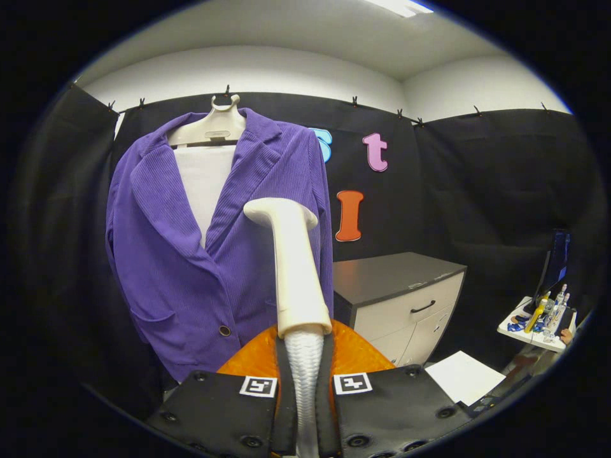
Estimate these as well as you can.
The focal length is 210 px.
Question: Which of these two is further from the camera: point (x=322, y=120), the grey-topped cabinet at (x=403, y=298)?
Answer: Point (x=322, y=120).

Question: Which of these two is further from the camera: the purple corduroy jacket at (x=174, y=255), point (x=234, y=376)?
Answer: The purple corduroy jacket at (x=174, y=255).

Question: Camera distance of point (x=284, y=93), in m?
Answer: 1.063 m.

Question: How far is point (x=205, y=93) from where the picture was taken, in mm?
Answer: 923 mm.

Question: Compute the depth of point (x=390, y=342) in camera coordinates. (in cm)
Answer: 51.2 cm.

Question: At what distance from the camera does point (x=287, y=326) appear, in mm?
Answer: 101 mm.

